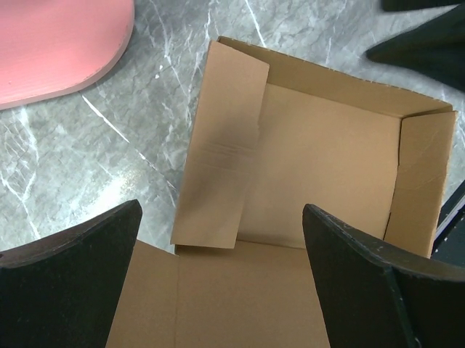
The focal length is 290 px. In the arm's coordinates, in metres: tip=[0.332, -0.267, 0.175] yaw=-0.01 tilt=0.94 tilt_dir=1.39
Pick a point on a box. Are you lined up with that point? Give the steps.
Box: pixel (291, 133)
Where the gripper would land if lowered straight down: (200, 200)
Error right in the image ≈ 0.109 m
Error up in the image ≈ 0.074 m
Image right, in the arm's axes = (cos(yaw), sin(yaw)) = (cos(-0.01), sin(-0.01)) = (1.000, -0.010)
Image up, in the arm's axes = (-sin(yaw), cos(yaw)) = (0.010, 1.000)
Move = error right * image right + error up * image up = 0.109 * (1.000, -0.010) + 0.074 * (0.010, 1.000) = (0.110, 0.073) m
Goal = tip + move = (0.332, -0.267) + (0.110, 0.073) = (0.442, -0.194) m
Length of the move = sqrt(0.110^2 + 0.073^2) = 0.132 m
Lined up (within 0.02 m)? 0.132 >= 0.02, so no
